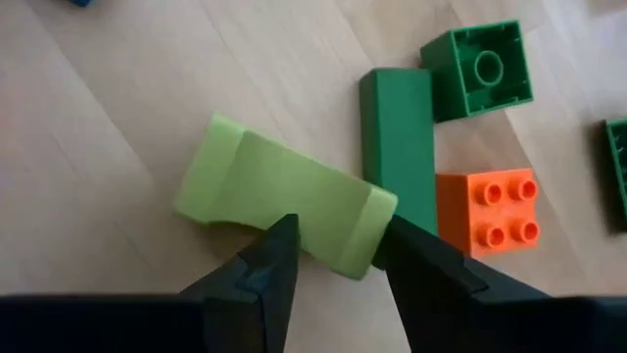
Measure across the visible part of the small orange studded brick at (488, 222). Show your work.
Physical size ≈ 3.2 cm
Endpoints: (485, 172), (490, 254)
Apparent size = √((490 - 485)² + (254 - 172)²) = 82 px
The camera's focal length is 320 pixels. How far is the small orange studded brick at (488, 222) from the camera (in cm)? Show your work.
Distance from the camera = focal length · physical size / apparent size = 320 · 3.2 / 82 = 12.5 cm
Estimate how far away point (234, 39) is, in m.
0.115
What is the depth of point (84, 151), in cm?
10.4
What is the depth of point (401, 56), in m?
0.132
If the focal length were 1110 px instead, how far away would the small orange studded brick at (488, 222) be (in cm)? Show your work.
Distance from the camera = focal length · physical size / apparent size = 1110 · 3.2 / 82 = 43.3 cm
